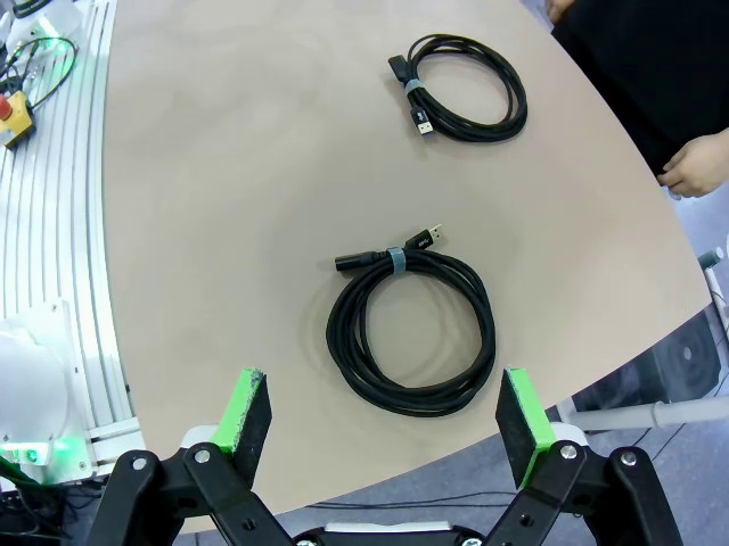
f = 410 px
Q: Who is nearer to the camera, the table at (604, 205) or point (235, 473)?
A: point (235, 473)
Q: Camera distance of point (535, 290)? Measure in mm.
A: 349 millimeters
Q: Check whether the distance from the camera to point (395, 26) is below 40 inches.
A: yep
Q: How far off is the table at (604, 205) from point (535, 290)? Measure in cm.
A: 13.9 centimeters
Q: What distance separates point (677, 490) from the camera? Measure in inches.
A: 41.9 inches
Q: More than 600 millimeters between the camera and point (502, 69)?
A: nope
